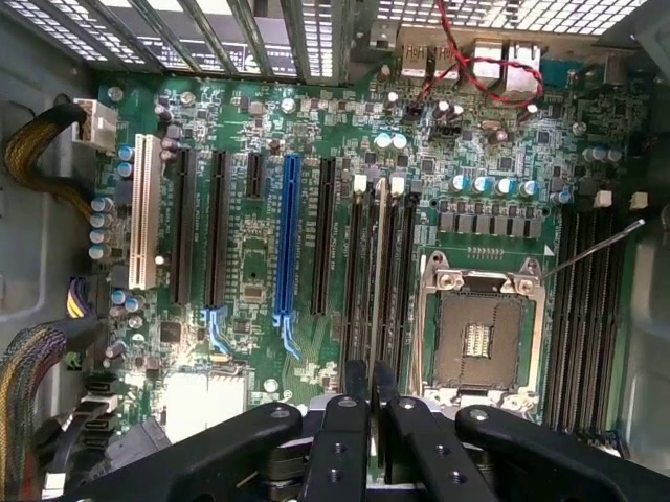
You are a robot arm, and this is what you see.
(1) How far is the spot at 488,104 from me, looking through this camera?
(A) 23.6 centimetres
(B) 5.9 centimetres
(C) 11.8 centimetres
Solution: A
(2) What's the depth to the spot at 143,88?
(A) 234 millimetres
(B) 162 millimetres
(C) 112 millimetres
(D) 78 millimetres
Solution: A
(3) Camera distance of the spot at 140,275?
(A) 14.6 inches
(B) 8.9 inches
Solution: B
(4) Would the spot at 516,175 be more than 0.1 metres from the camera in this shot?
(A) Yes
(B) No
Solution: A
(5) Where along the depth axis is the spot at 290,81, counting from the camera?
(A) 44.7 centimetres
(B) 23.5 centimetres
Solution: B
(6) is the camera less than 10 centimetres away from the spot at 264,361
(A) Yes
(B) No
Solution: B
